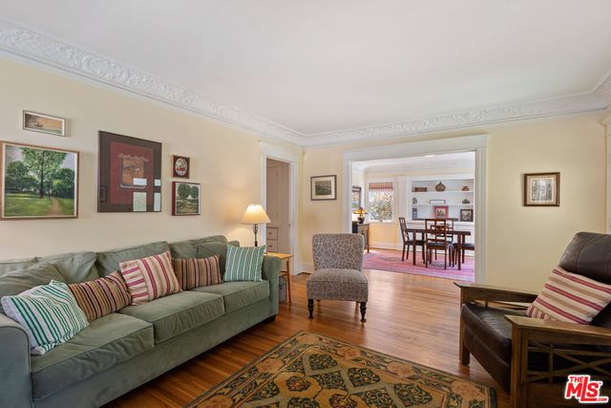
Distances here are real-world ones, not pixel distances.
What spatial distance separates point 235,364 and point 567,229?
4090mm

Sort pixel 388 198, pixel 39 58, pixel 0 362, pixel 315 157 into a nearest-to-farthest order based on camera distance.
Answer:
pixel 0 362 → pixel 39 58 → pixel 315 157 → pixel 388 198

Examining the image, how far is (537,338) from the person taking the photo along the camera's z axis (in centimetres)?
161

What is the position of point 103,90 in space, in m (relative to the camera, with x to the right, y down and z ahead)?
(-1.89, -1.06, 2.68)

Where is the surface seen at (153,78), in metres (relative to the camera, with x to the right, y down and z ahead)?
(-1.55, -1.27, 2.92)

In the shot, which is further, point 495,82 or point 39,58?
point 495,82

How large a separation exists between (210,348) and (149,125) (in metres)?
2.31

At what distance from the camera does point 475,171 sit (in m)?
4.06

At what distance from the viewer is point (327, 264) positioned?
3850 millimetres

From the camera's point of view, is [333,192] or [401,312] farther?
[333,192]

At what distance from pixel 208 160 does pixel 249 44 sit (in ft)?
5.65

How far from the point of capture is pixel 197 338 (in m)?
2.33

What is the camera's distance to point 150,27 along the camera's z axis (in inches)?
83.1

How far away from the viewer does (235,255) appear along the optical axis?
3.16 metres

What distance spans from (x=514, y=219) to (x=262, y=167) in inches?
142

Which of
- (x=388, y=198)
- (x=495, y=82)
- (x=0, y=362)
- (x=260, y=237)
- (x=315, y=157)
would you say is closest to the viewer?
(x=0, y=362)

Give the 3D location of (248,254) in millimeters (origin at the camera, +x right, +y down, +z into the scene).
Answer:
(-624, 556, 3152)

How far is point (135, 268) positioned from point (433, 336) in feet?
9.38

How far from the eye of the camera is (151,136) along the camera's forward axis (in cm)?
306

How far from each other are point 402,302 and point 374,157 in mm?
2326

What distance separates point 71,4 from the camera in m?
1.87

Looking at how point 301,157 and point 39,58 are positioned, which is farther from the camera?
point 301,157

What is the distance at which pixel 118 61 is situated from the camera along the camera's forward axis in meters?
2.62
